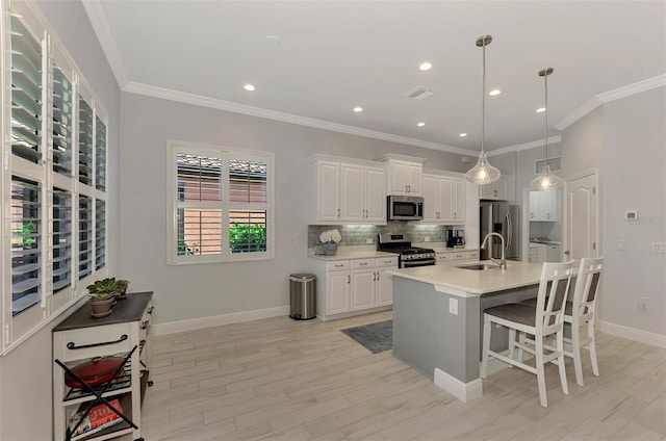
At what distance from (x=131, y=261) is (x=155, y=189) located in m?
0.89

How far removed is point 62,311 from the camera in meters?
1.73

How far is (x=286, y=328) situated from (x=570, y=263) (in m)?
3.12

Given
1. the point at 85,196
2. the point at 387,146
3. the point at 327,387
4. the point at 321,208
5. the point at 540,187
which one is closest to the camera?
the point at 85,196

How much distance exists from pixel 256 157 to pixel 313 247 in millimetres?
1596

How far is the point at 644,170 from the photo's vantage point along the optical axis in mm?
3455

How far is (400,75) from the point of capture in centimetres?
323

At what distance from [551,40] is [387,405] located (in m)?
3.32

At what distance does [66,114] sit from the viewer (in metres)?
1.75

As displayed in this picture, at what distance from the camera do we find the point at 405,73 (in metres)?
3.18

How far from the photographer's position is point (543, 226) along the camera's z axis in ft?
23.7

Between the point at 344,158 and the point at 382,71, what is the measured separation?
1603mm

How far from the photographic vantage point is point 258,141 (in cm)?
428

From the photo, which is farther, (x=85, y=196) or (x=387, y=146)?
(x=387, y=146)

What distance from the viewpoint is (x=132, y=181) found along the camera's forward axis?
139 inches

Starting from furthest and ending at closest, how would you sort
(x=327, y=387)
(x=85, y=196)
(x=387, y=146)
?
1. (x=387, y=146)
2. (x=327, y=387)
3. (x=85, y=196)

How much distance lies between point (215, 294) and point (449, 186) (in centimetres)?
456

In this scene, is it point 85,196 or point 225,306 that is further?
point 225,306

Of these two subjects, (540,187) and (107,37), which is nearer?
(107,37)

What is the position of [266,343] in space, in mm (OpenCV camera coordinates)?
(-755, 1408, 3402)

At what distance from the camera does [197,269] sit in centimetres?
387

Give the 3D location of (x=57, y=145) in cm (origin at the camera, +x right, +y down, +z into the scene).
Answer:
(-155, -42, 168)

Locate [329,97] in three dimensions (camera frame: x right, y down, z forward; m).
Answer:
(-0.05, -1.57, 3.80)
